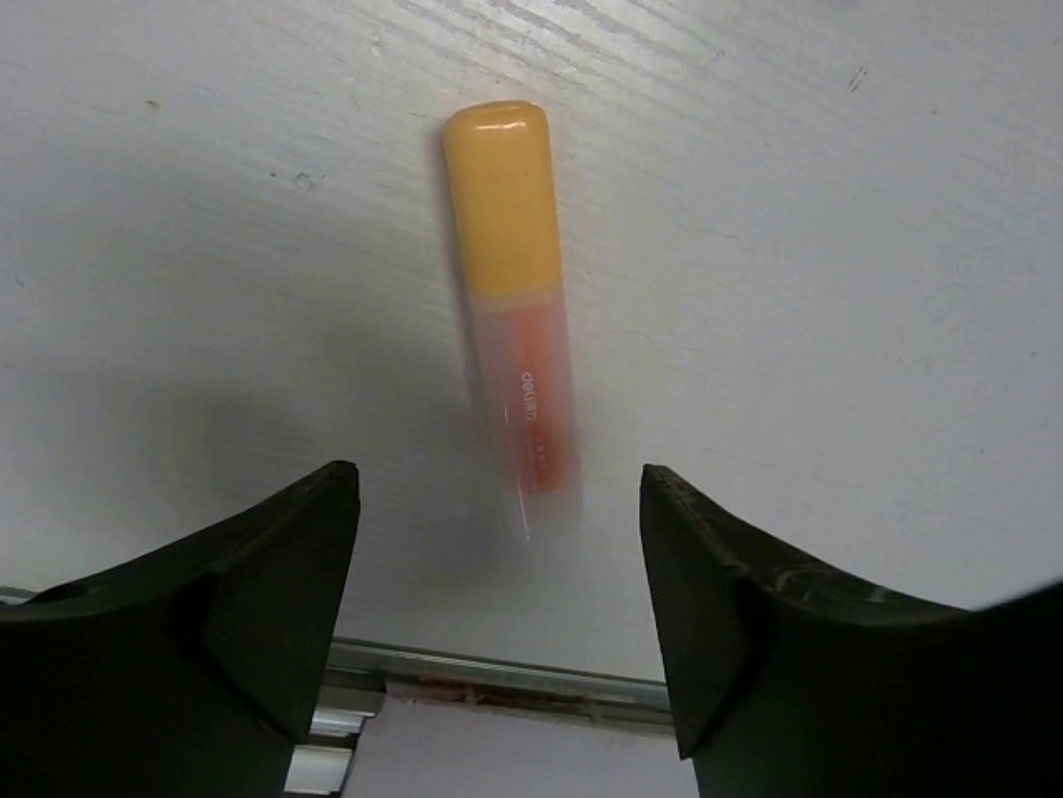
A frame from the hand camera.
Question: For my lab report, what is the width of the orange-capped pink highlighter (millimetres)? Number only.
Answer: 22

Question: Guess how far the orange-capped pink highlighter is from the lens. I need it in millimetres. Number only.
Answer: 145

